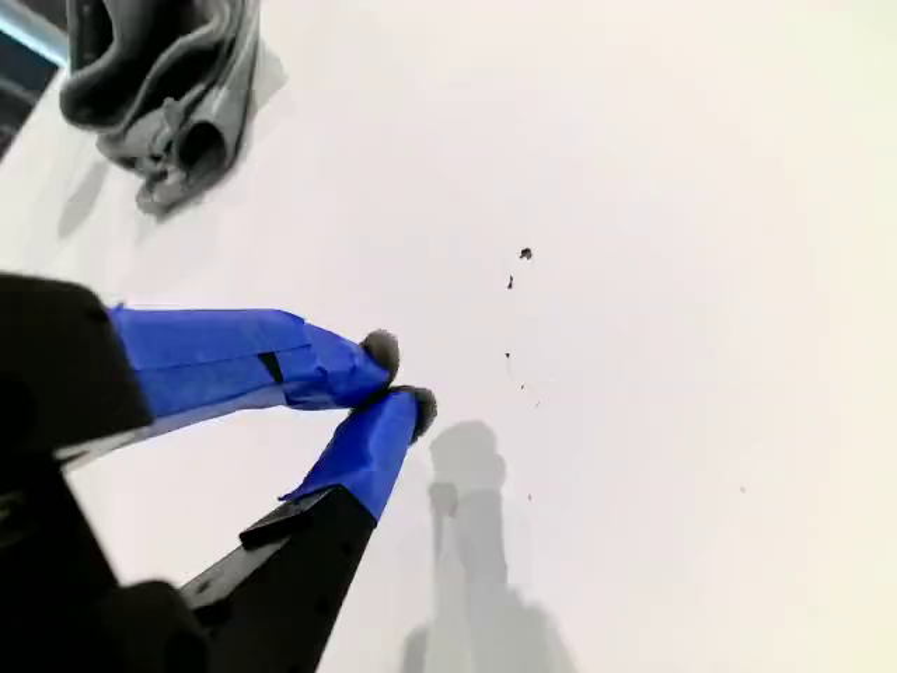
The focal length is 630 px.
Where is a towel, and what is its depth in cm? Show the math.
Location: (175, 86)
Edge pixels: (60, 107), (250, 107)
Size in pixels = 250 - 60 = 190 px
Real size ≈ 9.5 cm
Distance = focal length * real size / size in pixels = 630 * 9.5 / 190 = 31.5 cm
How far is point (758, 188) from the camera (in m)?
0.127
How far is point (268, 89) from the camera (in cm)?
28.4
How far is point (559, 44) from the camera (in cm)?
17.7
